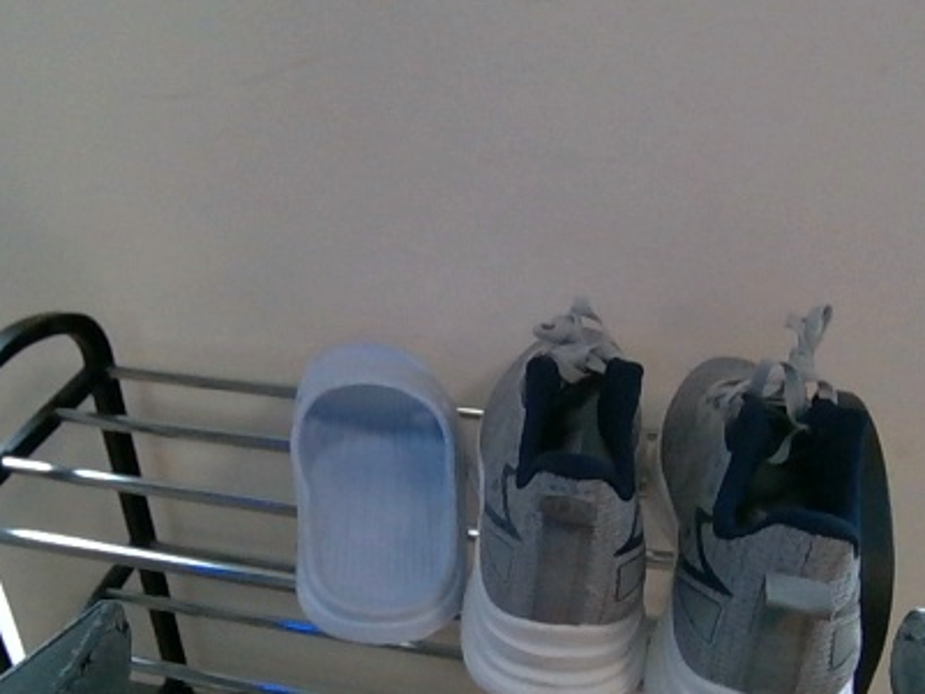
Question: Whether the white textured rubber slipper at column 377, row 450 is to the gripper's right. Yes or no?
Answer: no

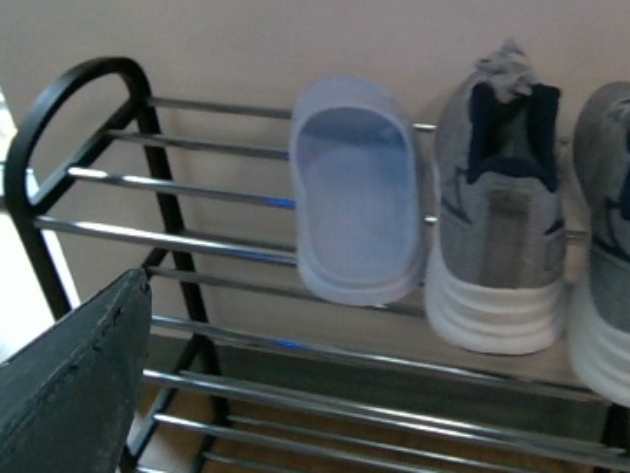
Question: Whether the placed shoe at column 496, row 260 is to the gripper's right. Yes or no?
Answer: yes

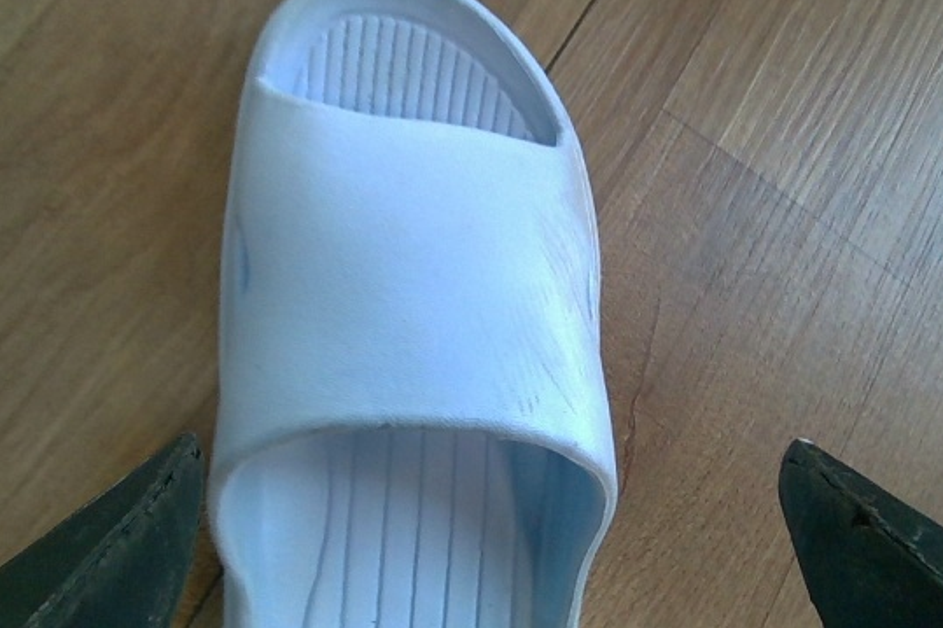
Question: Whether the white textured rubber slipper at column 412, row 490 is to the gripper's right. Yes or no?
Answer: no

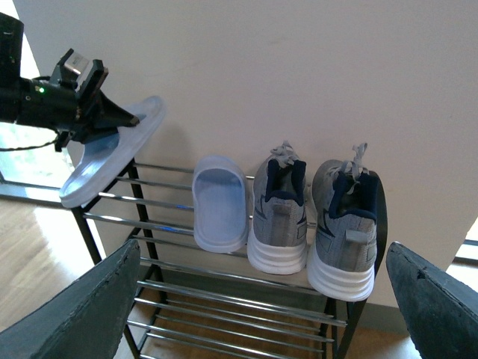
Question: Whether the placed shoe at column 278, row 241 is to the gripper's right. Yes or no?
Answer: yes

